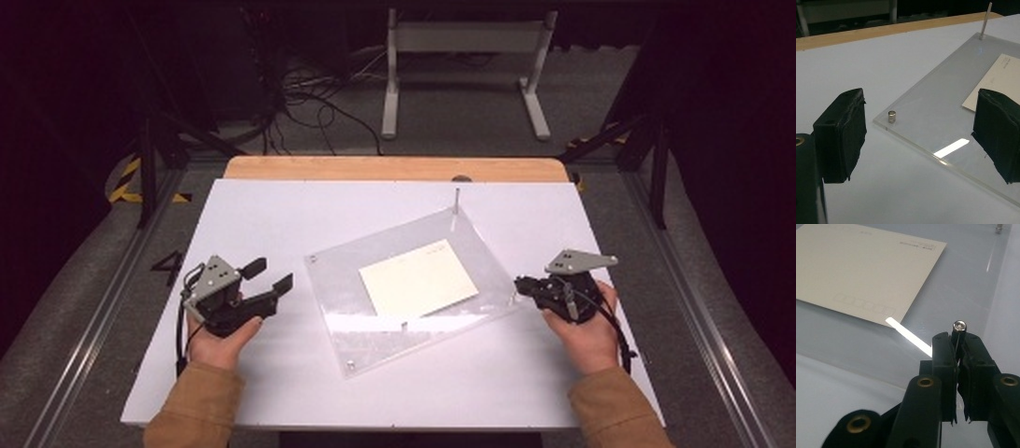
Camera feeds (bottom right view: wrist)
Guess how far the point at (871, 305) is from the lens.
a. 199 mm
b. 122 mm
a. 199 mm
Which object, the small metal pin located at (959, 327) or the point at (954, 271), has more distance to the camera?
a. the small metal pin located at (959, 327)
b. the point at (954, 271)
b. the point at (954, 271)
Is it the case that the point at (866, 369) is closer to the camera than the point at (828, 302)?
a. No
b. Yes
b. Yes
depth of the point at (852, 372)
a. 269 mm
b. 99 mm
c. 60 mm
d. 163 mm
d. 163 mm
